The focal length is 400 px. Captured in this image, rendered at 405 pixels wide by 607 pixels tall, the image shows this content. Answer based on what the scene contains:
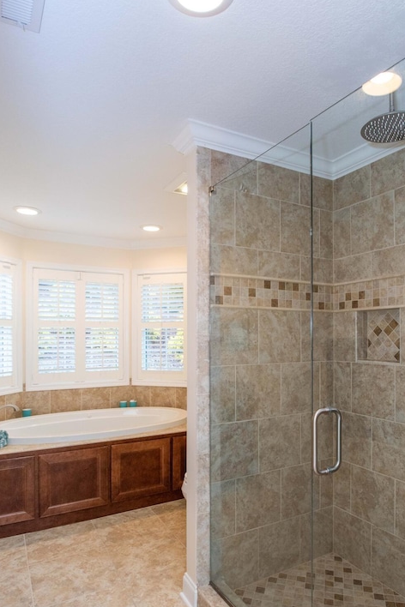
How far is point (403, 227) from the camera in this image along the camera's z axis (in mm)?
2075

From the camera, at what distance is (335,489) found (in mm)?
2179

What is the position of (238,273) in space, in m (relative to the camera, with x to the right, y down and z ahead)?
(0.20, -0.16, 2.24)

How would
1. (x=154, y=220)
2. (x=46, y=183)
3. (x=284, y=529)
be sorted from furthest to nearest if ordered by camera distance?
1. (x=154, y=220)
2. (x=46, y=183)
3. (x=284, y=529)

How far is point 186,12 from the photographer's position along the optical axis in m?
1.50

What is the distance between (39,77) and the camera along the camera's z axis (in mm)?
1925

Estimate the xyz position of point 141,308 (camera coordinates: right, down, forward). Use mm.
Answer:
(-722, 72, 4845)

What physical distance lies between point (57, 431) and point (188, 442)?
2467mm

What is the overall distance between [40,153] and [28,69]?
87 cm

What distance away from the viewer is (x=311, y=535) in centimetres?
201

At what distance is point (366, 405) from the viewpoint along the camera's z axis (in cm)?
220

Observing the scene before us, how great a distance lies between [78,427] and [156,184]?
8.69ft

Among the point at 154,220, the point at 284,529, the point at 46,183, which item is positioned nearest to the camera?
the point at 284,529

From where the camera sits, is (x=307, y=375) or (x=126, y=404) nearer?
(x=307, y=375)

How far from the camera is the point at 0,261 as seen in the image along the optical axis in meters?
4.14

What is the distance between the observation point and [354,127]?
2.06m

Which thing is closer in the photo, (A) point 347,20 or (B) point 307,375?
(A) point 347,20

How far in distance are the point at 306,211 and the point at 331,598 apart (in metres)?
2.00

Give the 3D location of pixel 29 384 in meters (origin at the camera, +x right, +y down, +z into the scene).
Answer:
(-1.83, 0.88, 4.31)

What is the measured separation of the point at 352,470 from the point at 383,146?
1801 millimetres

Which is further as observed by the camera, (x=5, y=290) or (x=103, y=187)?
(x=5, y=290)

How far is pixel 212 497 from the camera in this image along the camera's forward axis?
2.15 m

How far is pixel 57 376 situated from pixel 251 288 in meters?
3.04
